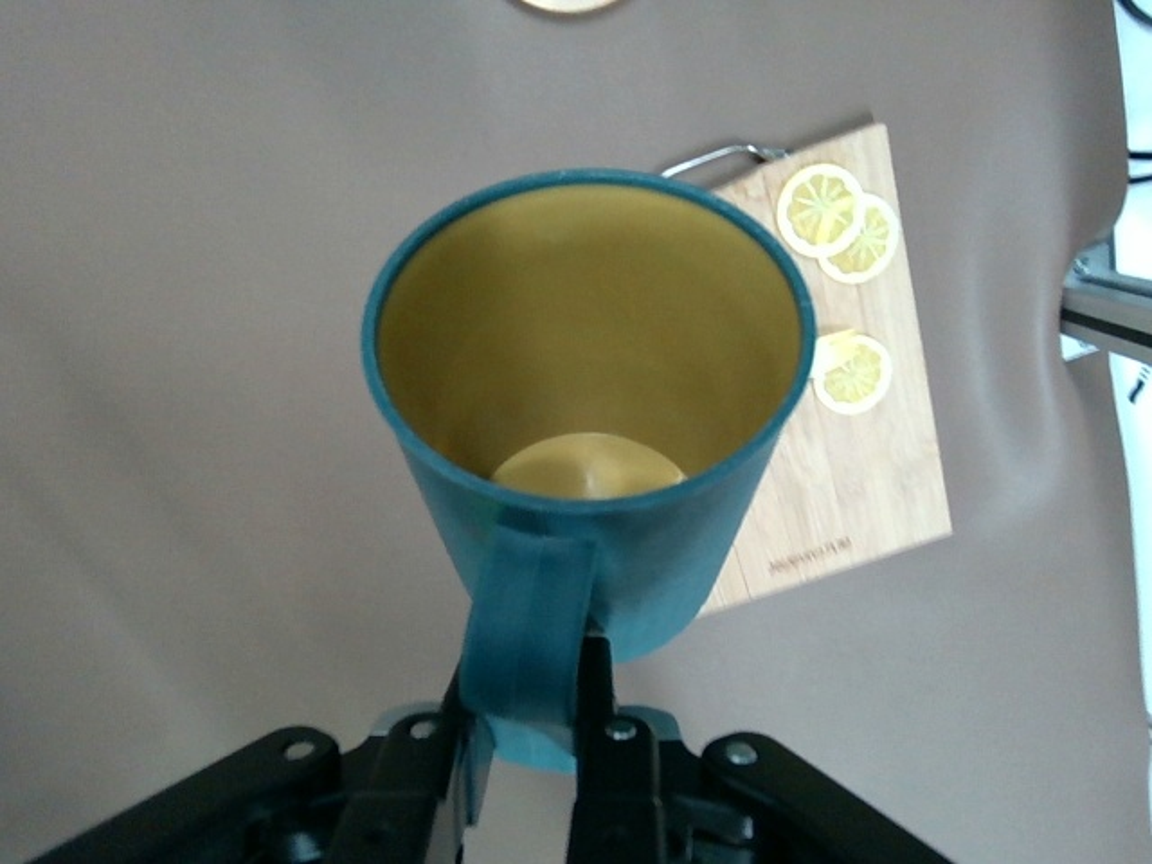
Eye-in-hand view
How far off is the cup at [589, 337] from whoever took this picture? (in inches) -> about 7in
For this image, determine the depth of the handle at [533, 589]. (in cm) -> about 11cm
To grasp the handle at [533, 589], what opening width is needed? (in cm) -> about 2cm
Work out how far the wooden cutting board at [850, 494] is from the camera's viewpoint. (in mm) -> about 557mm
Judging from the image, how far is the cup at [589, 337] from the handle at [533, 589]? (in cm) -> about 9cm
